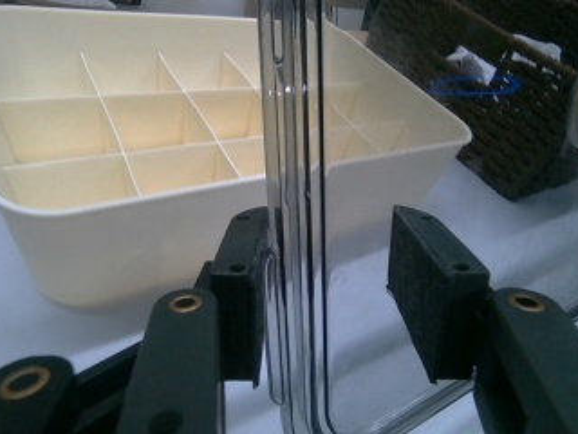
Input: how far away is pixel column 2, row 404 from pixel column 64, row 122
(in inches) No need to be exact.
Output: Approximately 10 in
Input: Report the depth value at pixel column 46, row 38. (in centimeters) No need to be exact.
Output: Approximately 27 cm
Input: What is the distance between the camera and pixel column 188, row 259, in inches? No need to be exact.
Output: Approximately 8 in
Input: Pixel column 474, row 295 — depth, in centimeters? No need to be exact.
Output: Approximately 6 cm
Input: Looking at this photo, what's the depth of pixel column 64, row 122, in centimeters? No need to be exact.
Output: Approximately 25 cm
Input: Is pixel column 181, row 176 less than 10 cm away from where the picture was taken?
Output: No
